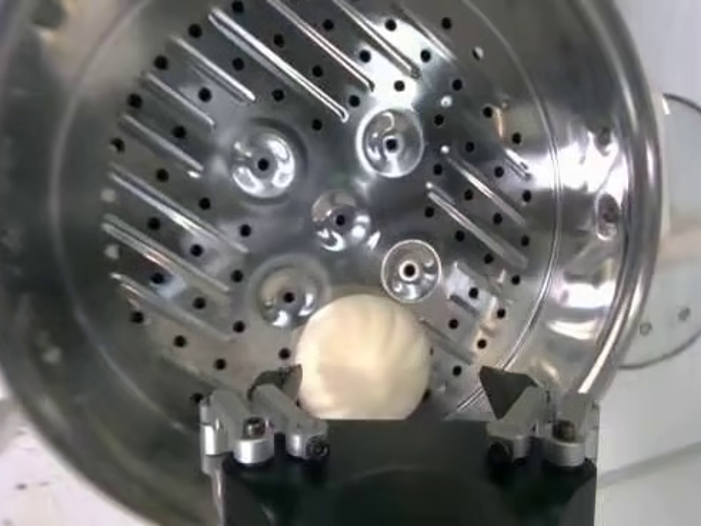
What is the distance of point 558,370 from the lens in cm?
26.2

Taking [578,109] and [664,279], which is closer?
[578,109]

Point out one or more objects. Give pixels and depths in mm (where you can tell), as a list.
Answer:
- bun (363, 356)
- perforated floor (196, 216): 249 mm

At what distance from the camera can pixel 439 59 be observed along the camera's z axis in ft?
0.864

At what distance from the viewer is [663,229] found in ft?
0.757

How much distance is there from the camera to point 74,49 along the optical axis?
20.5 centimetres

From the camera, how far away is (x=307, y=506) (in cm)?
12.9

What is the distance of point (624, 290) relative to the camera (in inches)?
9.30

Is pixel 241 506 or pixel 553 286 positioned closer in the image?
pixel 241 506

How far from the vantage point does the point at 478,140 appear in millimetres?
276

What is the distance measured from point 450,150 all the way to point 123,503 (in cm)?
23.7

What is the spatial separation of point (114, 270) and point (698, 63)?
1.928 feet

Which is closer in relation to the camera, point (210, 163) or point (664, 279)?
point (210, 163)

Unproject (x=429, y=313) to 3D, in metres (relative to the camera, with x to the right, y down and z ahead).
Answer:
(0.049, 0.031, 0.287)

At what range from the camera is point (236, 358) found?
10.38 inches

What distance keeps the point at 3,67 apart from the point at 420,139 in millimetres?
189

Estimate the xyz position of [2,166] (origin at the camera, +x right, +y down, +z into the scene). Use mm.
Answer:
(-131, -36, 181)
